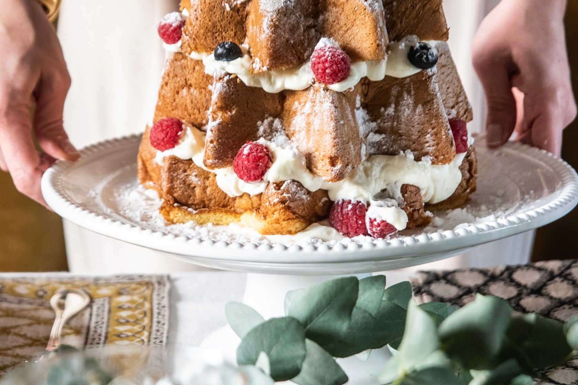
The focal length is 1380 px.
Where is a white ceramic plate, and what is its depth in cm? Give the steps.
Pixel: (480, 221)
Endpoints: (61, 214), (573, 206)
Apparent span = sqrt((573 - 61)^2 + (214 - 206)^2) = 512 px
Real span: about 30.3 cm
Depth = focal length * real span / apparent span = 1380 * 30.3 / 512 = 81.7 cm
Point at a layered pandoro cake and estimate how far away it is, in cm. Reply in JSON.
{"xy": [308, 71], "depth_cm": 82.8}
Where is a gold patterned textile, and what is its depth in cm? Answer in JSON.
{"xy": [34, 321], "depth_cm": 85.6}
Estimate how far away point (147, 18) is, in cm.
114.1
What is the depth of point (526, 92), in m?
0.982
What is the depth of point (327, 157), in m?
0.809
